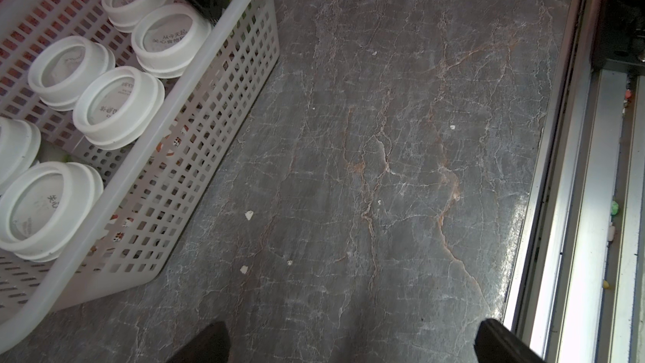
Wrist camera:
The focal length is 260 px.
- How far up or down in the gripper frame must the TCP shift to be aligned with the pale perforated basket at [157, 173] in centimetres? Roughly is fine. Reply in plain English.
- To line the gripper up with the pale perforated basket in its own frame, it must move 1 cm up.
- Left or right of the gripper: the pale perforated basket? Reply in plain English.
- To center on the pale perforated basket, the arm must translate left.
- How far should the end effector advance along its axis to be level with the pale perforated basket in centimetres? Roughly is fine. Reply in plain English.
- Projected onto the approach axis, the distance from the fingertips to the pale perforated basket comes to 11 cm.
